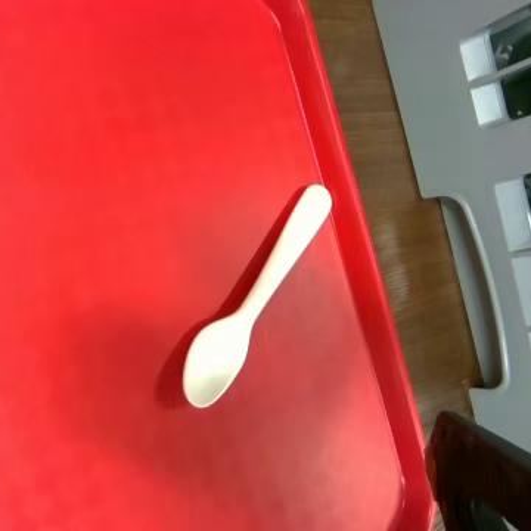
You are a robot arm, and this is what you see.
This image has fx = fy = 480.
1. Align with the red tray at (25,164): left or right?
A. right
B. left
B. left
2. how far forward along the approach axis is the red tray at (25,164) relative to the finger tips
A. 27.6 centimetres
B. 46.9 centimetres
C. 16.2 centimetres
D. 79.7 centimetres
C. 16.2 centimetres
